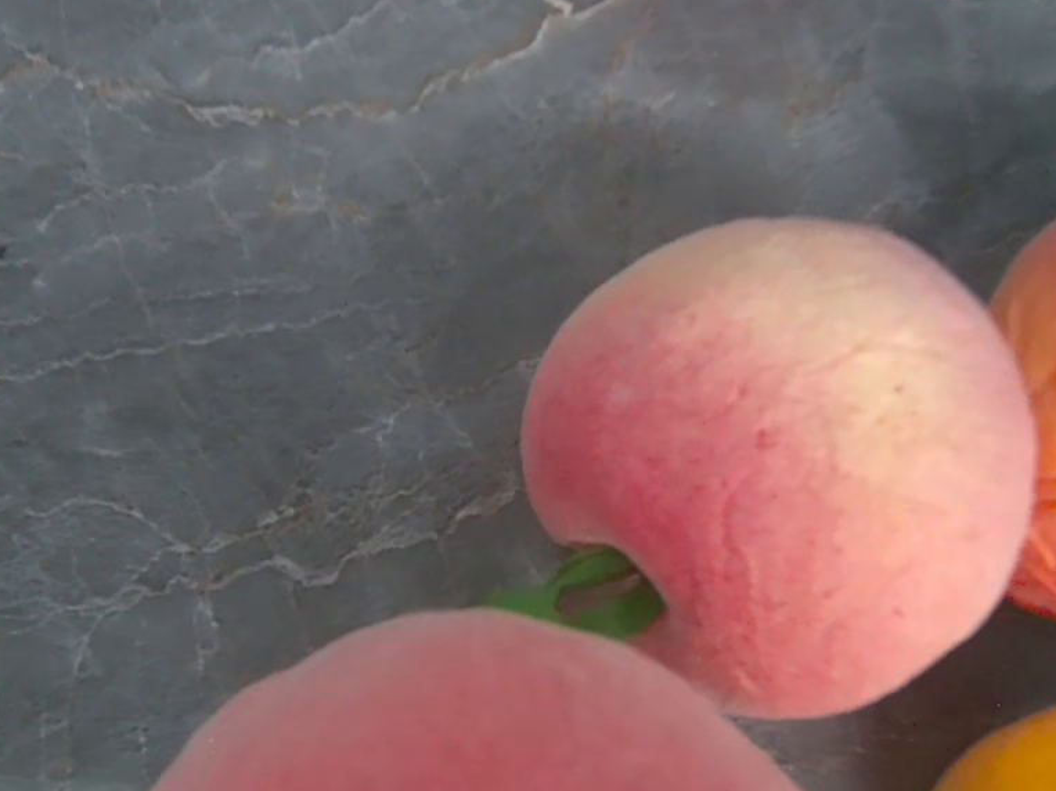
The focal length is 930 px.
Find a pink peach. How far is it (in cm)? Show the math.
Pixel: (778, 416)
Opposite edges: (645, 576), (978, 303)
Size in the image = √((978 − 645)² + (576 − 303)²) = 431 px
Real size ≈ 5.7 cm
Distance = focal length × real size ÷ size in the image = 930 × 5.7 ÷ 431 = 12.3 cm
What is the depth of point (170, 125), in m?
0.175
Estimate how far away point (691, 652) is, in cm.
13.1
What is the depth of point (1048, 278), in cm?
15.1
